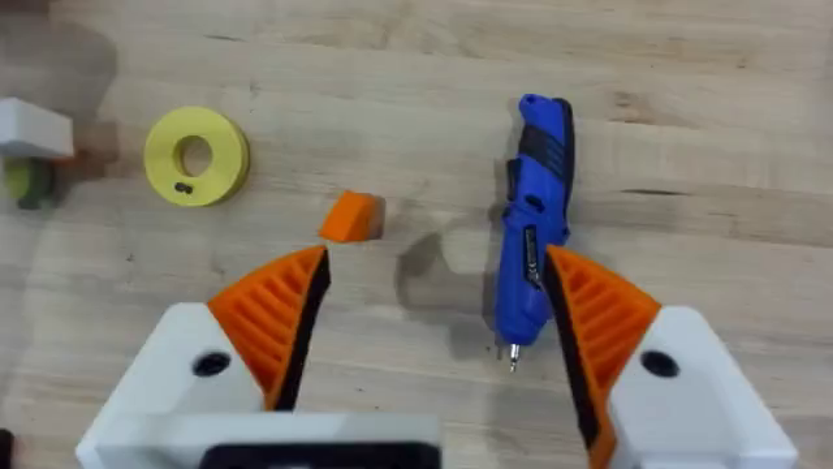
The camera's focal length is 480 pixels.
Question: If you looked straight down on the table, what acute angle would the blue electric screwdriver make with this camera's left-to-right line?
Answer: 85 degrees

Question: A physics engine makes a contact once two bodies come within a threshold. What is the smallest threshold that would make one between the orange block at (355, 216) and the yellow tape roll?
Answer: 101 mm

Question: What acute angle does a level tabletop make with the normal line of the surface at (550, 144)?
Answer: 86 degrees

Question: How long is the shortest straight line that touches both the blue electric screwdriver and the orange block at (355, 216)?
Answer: 102 mm

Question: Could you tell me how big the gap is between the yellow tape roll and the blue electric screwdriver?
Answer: 221 mm

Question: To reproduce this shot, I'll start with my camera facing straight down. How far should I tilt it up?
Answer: 4 degrees

